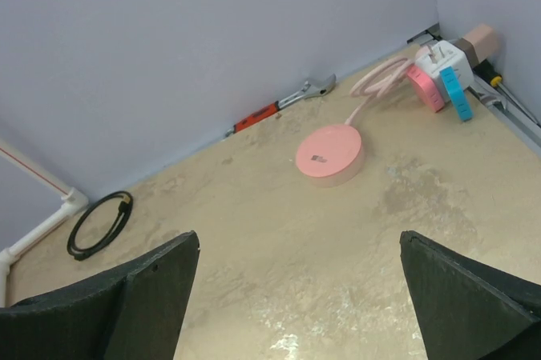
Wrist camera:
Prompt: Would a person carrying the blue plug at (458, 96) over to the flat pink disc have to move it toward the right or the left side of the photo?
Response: left

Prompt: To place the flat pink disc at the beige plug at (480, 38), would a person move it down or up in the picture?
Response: up

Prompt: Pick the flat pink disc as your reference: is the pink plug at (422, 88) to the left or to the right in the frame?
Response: right

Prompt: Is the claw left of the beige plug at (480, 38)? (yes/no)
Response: yes

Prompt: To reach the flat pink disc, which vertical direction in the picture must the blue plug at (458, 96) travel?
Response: down

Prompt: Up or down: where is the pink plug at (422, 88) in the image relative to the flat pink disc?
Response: up

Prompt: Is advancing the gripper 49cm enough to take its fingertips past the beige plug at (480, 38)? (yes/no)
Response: yes

